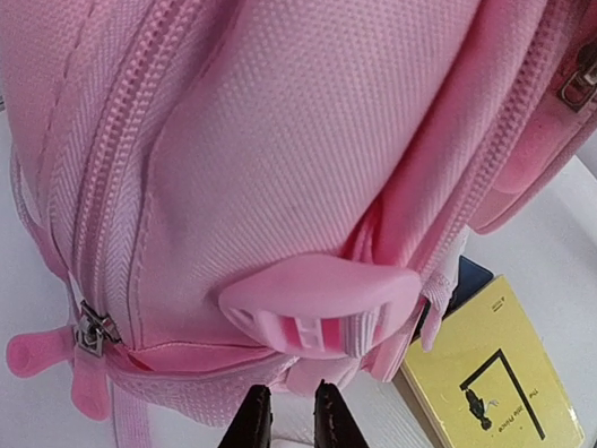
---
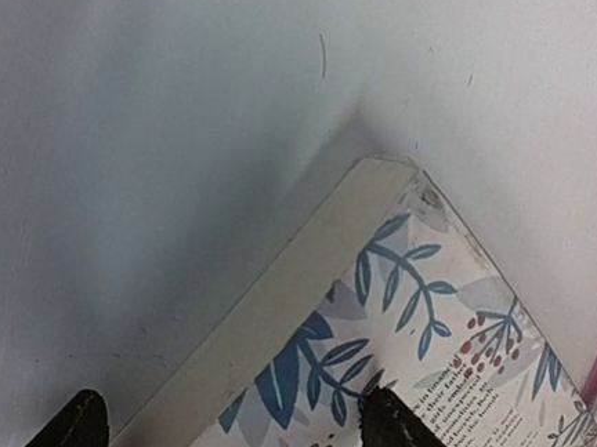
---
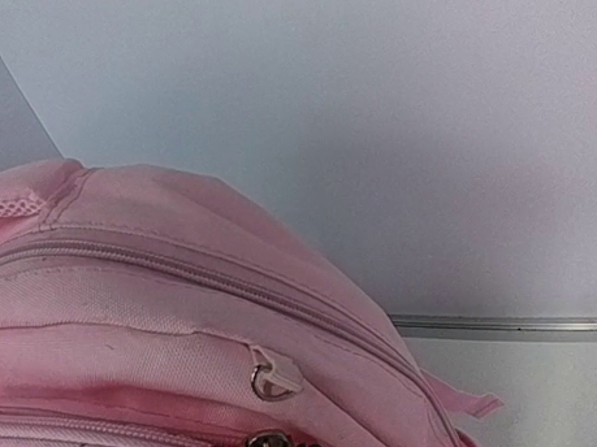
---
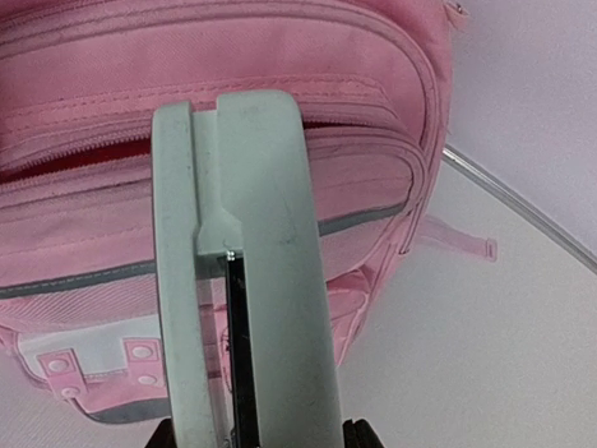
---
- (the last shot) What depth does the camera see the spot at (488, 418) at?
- The camera is 0.44 m from the spot at (488, 418).
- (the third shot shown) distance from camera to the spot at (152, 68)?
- The camera is 0.53 m from the spot at (152, 68).
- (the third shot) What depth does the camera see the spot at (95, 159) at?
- Roughly 0.73 m.
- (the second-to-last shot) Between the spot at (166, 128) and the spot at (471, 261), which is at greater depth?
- The spot at (166, 128) is further away.
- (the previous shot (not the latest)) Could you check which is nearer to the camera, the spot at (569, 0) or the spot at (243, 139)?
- Looks like the spot at (569, 0).
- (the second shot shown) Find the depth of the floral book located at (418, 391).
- 0.11 m or so.
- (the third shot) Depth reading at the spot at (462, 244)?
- Roughly 0.48 m from the viewpoint.
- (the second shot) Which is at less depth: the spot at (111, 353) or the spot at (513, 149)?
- The spot at (111, 353), it seems.
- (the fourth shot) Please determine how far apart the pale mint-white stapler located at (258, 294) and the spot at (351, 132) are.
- About 0.08 m apart.
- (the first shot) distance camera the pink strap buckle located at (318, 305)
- Somewhere near 0.08 m.
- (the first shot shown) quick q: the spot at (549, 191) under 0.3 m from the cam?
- No
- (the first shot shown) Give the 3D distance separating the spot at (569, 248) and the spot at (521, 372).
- I get 0.23 m.
